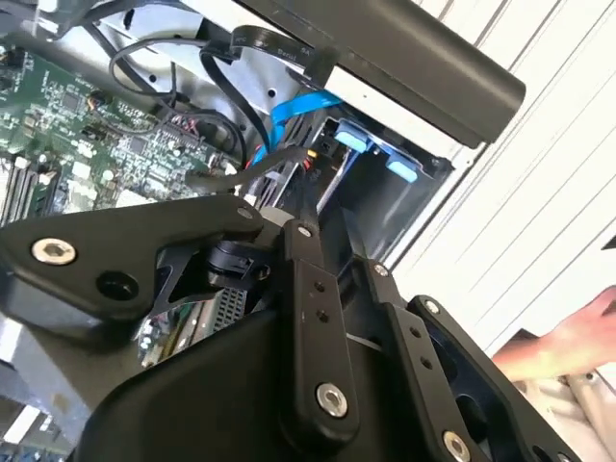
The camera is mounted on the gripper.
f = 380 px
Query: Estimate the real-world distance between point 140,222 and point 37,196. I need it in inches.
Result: about 12.6in
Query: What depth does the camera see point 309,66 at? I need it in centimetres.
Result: about 13.9cm
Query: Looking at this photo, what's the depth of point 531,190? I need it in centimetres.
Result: about 36.7cm
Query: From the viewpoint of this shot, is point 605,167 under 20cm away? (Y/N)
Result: N
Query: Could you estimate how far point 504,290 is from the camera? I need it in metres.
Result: about 0.427m
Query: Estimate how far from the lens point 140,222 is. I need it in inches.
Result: about 3.4in
